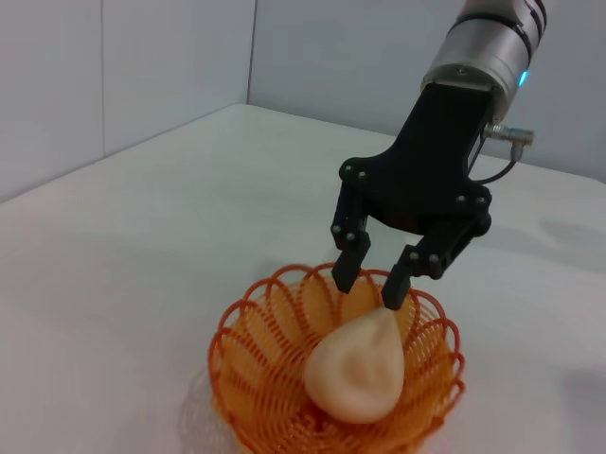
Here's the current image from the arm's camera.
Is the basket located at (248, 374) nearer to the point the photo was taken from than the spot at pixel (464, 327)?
yes
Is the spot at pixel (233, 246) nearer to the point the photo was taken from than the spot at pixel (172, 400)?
no
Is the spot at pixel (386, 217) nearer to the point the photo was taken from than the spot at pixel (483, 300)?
yes
